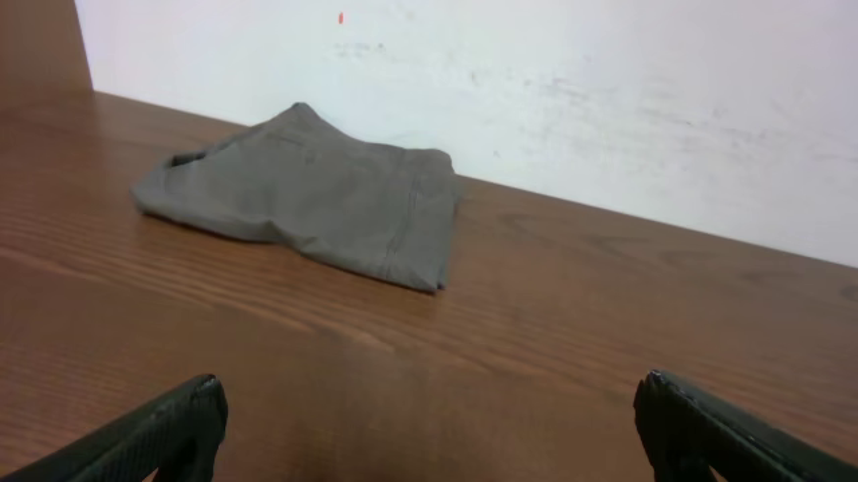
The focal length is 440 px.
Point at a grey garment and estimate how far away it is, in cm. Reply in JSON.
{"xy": [311, 189], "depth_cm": 41.0}
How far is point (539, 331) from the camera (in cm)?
36.9
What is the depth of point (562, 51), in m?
0.502
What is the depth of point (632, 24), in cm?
48.0
